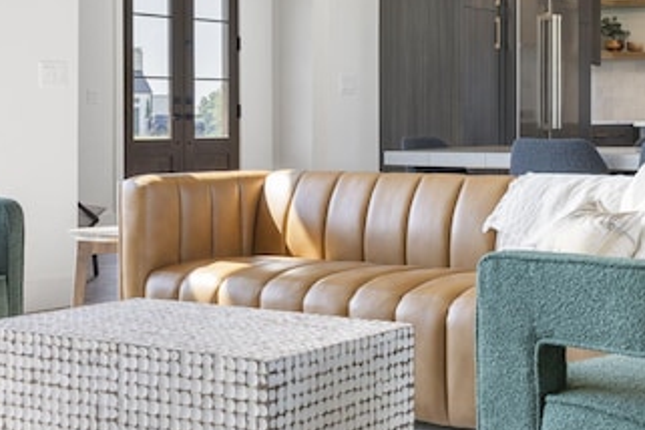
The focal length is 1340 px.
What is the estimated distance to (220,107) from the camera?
11242 mm

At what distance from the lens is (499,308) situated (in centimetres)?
243

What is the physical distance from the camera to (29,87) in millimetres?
5981

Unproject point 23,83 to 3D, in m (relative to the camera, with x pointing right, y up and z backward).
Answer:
(-1.33, 0.58, -5.95)

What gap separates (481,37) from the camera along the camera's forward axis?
8401mm

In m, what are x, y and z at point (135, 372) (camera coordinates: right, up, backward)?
(-0.41, -0.34, -2.96)

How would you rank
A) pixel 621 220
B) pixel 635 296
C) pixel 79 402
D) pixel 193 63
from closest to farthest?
pixel 635 296 < pixel 79 402 < pixel 621 220 < pixel 193 63

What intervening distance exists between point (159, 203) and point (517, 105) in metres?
4.58

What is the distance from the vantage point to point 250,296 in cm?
417

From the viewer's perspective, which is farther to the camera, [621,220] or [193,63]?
[193,63]

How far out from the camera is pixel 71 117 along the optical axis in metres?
6.19

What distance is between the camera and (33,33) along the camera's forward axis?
6.00 m

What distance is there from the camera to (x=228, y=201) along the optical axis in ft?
15.7

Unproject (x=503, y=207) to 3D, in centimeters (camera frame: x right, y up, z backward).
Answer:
(58, 2, -427)

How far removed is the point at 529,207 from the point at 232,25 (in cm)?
746

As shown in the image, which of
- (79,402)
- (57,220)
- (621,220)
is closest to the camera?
(79,402)

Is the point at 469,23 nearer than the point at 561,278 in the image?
No

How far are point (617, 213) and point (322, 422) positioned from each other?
4.18ft

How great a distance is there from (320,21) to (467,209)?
153 inches

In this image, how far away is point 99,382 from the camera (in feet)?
9.87

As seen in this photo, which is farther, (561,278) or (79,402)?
(79,402)

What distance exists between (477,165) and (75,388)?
12.2ft

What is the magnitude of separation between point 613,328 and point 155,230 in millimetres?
2446
